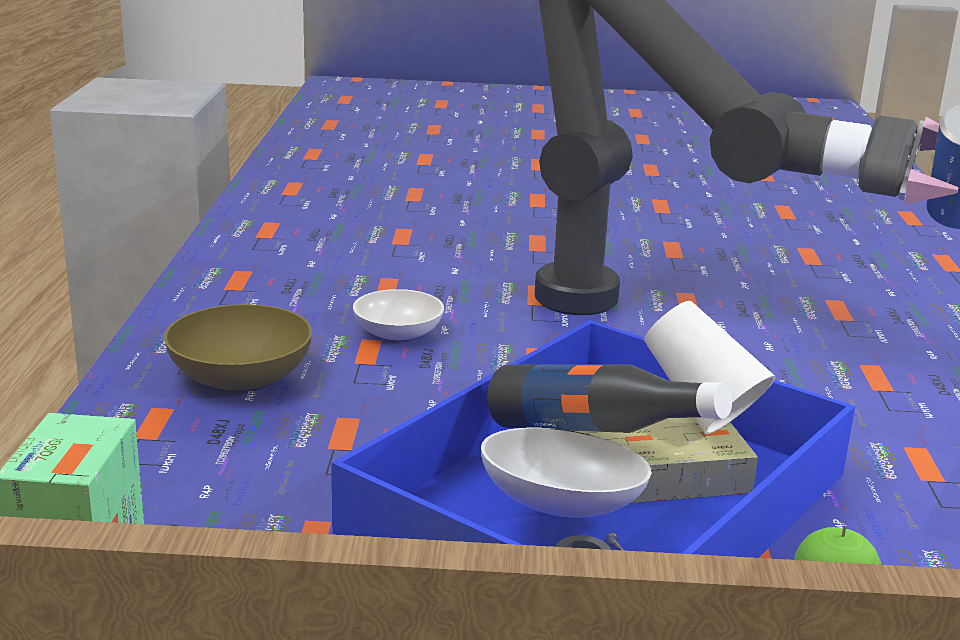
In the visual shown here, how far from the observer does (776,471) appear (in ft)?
3.51

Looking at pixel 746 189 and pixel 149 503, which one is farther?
pixel 746 189

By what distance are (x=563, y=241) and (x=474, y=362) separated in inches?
8.65

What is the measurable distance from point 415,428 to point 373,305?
1.307 ft

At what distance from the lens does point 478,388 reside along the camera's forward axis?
1.20 metres

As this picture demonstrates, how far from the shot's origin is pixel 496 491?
116.0 centimetres

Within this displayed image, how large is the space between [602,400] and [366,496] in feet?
0.72

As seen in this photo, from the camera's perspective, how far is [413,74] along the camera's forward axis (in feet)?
8.73

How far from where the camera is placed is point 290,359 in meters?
1.31

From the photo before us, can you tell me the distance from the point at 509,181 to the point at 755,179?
753 mm

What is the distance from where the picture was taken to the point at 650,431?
1.19 m

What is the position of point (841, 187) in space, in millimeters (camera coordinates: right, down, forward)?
(599, -219, 2073)

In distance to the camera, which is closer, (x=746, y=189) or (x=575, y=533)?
(x=575, y=533)

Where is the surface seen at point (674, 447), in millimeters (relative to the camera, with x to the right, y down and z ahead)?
(181, 119, 1166)

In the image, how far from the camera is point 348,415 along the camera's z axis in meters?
1.29

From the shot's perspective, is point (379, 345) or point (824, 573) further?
point (379, 345)

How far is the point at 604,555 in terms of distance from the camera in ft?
1.69

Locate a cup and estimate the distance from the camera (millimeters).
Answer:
(707, 359), 1151 millimeters
